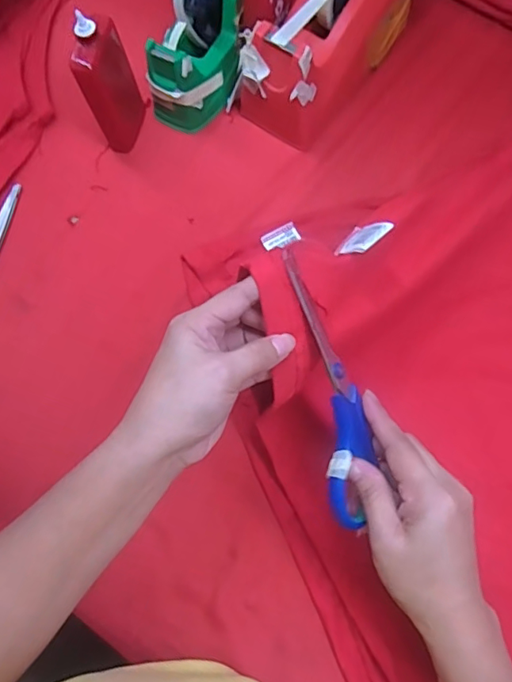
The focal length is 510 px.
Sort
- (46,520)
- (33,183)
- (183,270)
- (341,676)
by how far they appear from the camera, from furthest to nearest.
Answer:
1. (33,183)
2. (183,270)
3. (341,676)
4. (46,520)

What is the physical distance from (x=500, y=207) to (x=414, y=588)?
0.32m

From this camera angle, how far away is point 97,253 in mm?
485

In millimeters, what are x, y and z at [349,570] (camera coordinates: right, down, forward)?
(71, 177, 374)

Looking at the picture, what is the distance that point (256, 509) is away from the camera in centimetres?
39.9

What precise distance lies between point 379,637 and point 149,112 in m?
0.52

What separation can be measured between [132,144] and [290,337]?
0.31 meters

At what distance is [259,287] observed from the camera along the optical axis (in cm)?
31.2

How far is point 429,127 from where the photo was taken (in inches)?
19.88

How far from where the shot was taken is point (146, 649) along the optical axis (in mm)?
377

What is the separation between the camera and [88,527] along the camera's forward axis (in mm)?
281

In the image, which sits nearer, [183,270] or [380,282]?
[380,282]

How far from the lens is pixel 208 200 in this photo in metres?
0.49

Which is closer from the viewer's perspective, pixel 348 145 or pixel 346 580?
pixel 346 580

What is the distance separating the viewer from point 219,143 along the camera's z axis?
51.6 centimetres

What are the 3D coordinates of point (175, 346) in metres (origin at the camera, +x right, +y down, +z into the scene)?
(-0.046, 0.004, 0.294)

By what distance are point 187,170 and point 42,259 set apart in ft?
0.53

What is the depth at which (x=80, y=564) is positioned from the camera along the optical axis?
29.2 centimetres

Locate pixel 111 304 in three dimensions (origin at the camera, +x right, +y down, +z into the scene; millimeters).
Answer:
(-128, -31, 460)

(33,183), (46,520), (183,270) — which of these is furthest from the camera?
(33,183)

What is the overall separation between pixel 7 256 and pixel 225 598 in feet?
1.19

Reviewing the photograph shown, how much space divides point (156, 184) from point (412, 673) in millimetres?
469

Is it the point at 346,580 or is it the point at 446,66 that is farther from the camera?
the point at 446,66
